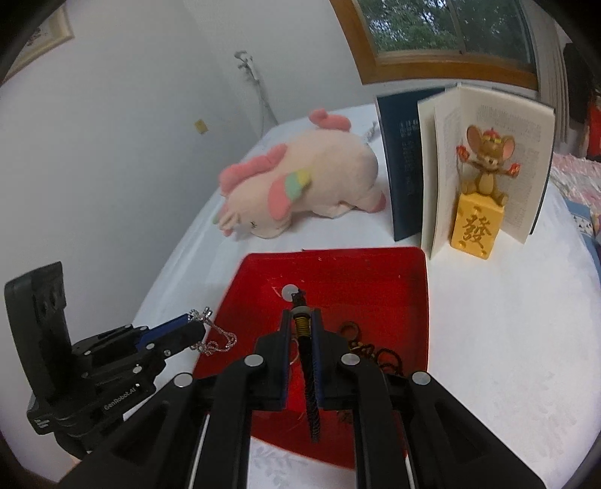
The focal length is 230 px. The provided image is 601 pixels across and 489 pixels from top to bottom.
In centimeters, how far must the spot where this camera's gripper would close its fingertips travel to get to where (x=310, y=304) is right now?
19.7

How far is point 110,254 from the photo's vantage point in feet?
2.82

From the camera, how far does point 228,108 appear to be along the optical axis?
4.698ft

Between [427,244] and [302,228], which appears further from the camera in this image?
[302,228]

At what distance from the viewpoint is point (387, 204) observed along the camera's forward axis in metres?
0.39

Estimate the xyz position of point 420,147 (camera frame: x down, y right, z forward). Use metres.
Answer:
(-0.128, 0.142, 0.222)

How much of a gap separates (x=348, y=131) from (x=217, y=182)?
1325 mm

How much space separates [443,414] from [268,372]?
6.2cm

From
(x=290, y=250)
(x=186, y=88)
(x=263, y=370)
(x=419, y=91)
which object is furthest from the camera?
(x=186, y=88)

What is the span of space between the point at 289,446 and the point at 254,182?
0.37 meters

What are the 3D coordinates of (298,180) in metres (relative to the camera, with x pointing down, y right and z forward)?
(-0.112, -0.002, 0.330)

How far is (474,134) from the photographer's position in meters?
0.18

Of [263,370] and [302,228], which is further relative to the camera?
[302,228]

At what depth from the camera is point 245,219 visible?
1.277ft

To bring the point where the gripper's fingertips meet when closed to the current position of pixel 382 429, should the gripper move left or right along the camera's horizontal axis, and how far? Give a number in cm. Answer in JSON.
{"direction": "right", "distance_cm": 2.0}

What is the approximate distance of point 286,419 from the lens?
0.737 feet

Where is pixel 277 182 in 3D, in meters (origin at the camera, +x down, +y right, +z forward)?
(-0.116, -0.035, 0.347)

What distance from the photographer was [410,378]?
0.207ft

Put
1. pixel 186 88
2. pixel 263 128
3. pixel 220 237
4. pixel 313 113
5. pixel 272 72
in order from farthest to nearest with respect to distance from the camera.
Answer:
pixel 263 128, pixel 272 72, pixel 186 88, pixel 220 237, pixel 313 113

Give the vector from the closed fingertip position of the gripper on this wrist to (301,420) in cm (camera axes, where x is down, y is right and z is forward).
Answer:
(15.3, 0.1, 8.9)

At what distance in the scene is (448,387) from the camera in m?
0.18

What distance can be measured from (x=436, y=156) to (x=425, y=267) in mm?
114

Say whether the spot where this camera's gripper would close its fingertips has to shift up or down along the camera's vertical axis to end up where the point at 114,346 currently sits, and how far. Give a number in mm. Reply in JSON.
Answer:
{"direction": "down", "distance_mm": 40}

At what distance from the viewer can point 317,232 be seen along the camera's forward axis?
41.4 centimetres

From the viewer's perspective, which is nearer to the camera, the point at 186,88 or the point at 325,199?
the point at 325,199

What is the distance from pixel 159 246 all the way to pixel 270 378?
1.31 metres

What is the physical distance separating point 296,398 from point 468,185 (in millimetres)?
335
